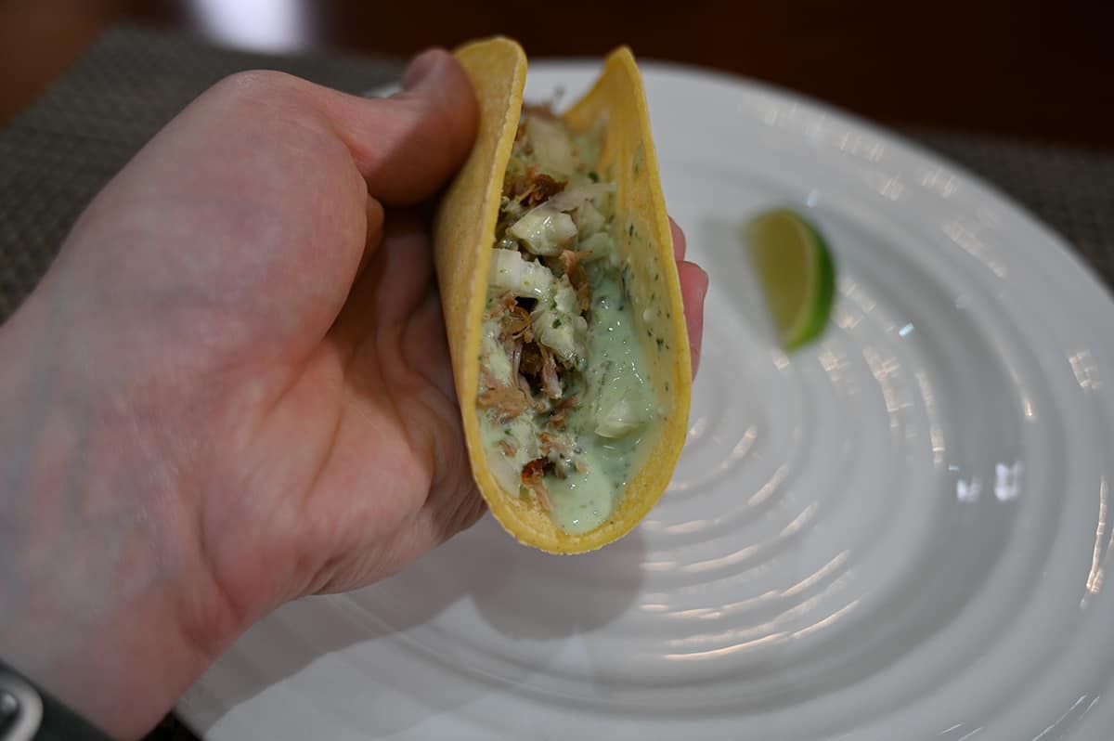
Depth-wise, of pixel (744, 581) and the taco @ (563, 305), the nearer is the taco @ (563, 305).
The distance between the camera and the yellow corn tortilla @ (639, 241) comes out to 158 mm.
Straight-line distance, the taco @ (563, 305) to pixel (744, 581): 68 mm.
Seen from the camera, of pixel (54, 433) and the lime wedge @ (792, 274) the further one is the lime wedge @ (792, 274).
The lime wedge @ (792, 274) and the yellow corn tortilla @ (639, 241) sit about 86 mm from each other.
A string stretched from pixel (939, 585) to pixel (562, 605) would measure 76 mm.
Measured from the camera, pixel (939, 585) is 190 mm away.
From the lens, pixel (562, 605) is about 178 mm away.
